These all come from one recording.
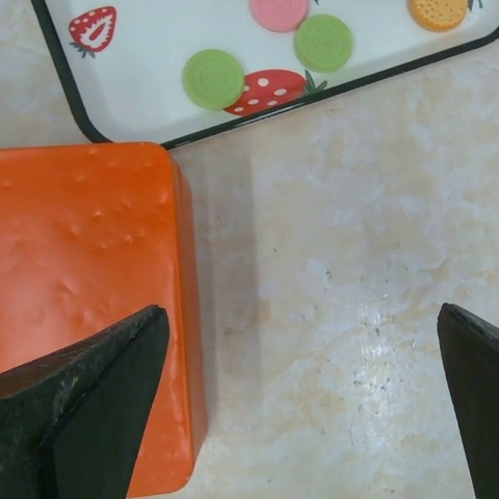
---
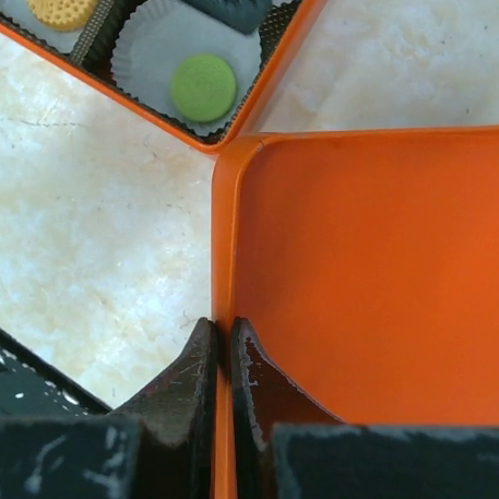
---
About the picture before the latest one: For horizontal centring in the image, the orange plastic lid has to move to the right.
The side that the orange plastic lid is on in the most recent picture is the right.
